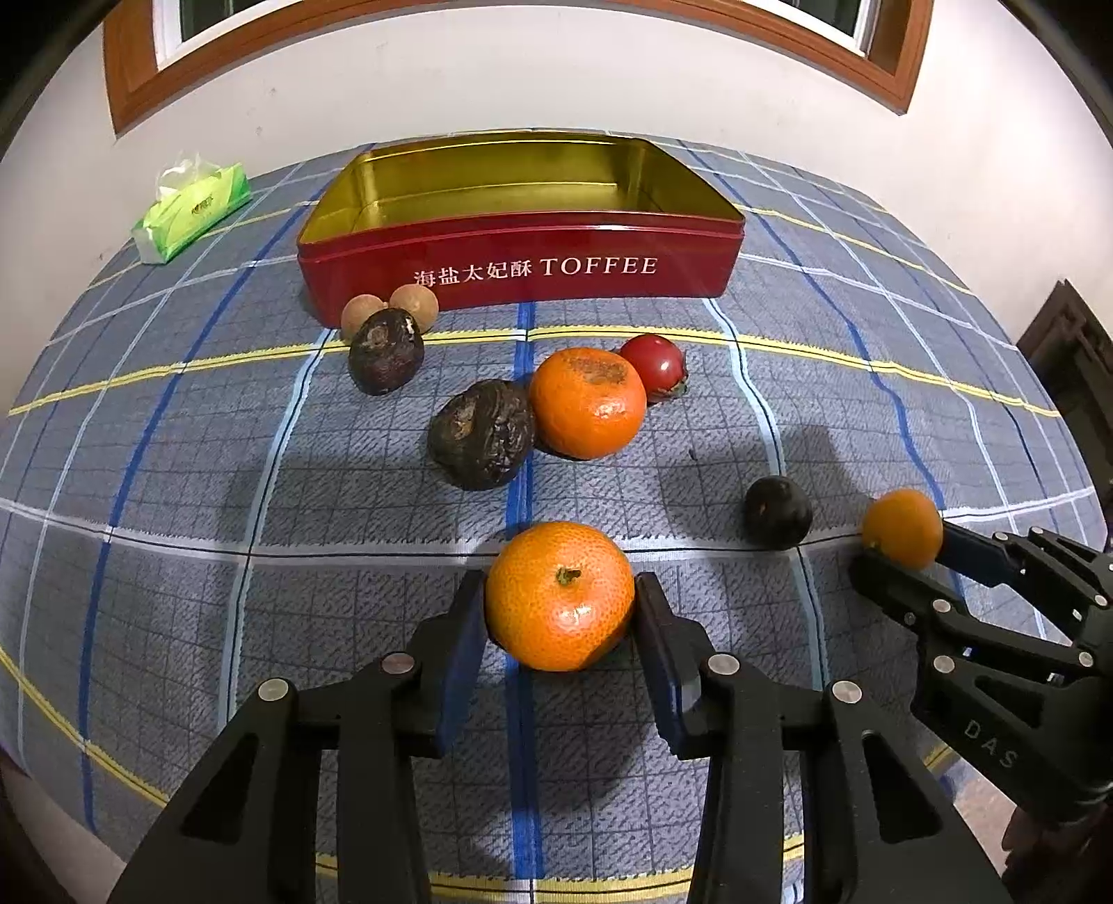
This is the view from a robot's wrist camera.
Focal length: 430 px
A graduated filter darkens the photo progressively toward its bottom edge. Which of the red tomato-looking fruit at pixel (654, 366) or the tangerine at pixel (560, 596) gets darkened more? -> the tangerine
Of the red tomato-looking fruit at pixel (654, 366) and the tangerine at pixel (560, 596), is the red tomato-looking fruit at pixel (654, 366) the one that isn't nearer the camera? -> yes
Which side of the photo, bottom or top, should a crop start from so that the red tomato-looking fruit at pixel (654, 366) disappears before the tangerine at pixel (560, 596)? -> top
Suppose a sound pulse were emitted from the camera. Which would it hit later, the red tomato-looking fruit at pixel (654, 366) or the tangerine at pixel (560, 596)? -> the red tomato-looking fruit
